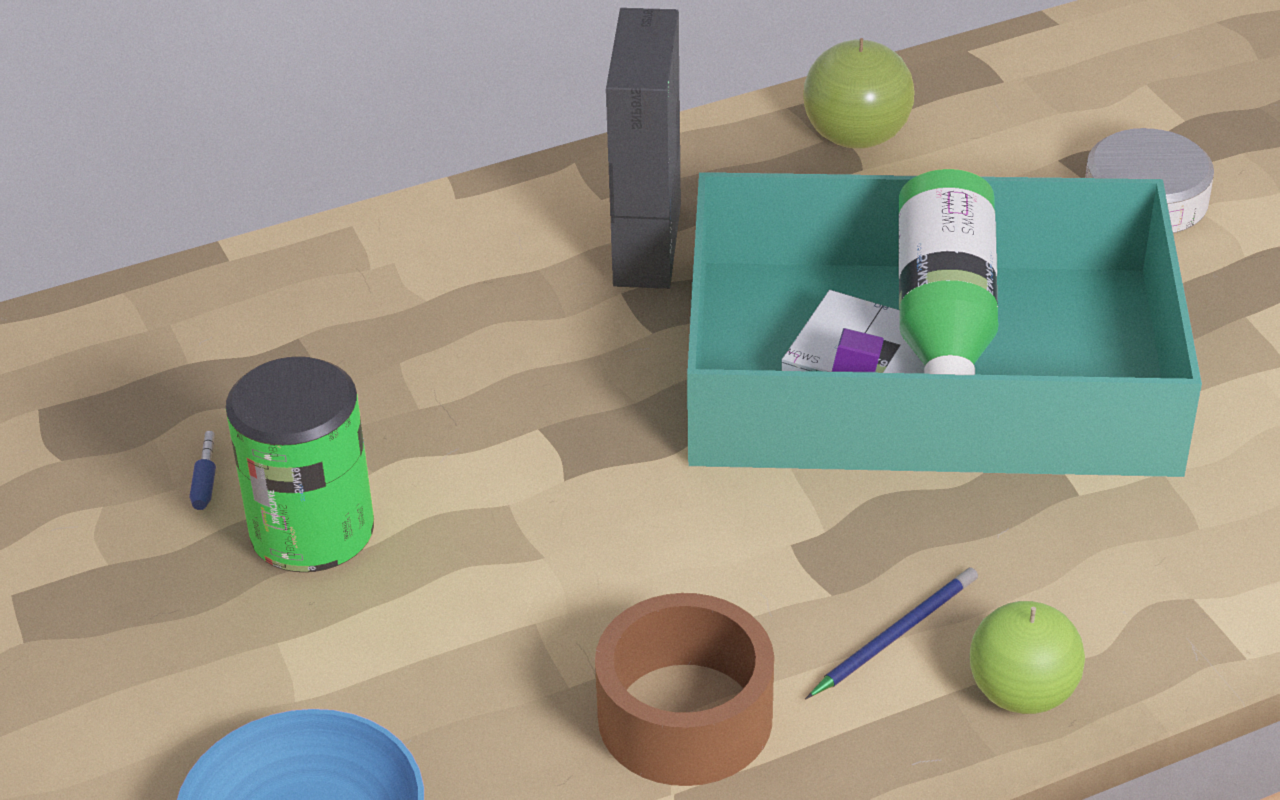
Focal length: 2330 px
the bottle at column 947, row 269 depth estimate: 4.6 feet
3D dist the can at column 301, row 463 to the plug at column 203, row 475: 0.4 feet
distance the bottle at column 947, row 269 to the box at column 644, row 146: 0.7 feet
